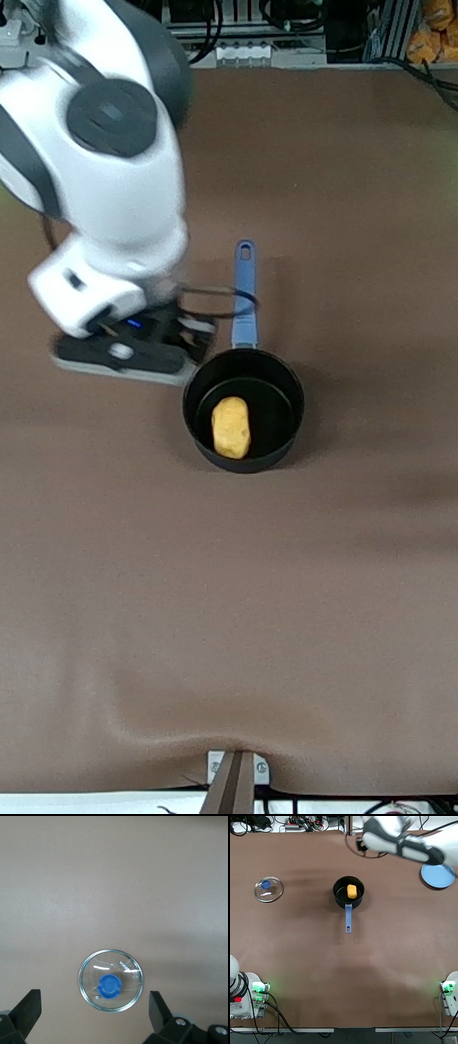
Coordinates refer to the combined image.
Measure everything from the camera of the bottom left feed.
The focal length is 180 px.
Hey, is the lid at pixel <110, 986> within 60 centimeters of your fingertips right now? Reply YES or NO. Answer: YES
